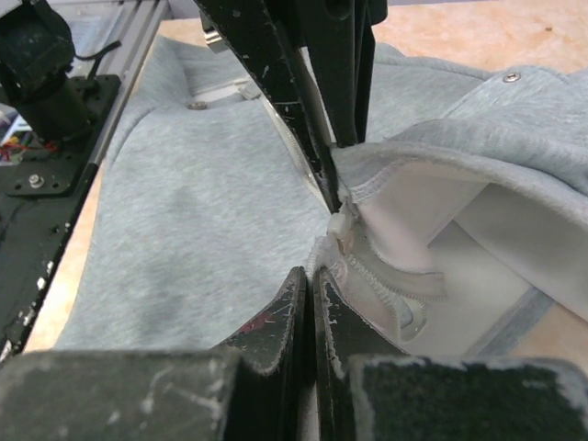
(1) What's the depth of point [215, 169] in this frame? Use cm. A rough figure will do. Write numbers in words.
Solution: thirty-eight centimetres
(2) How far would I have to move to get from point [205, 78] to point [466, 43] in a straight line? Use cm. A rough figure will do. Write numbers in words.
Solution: thirty-four centimetres
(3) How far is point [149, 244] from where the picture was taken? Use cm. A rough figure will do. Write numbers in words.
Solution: thirty-three centimetres
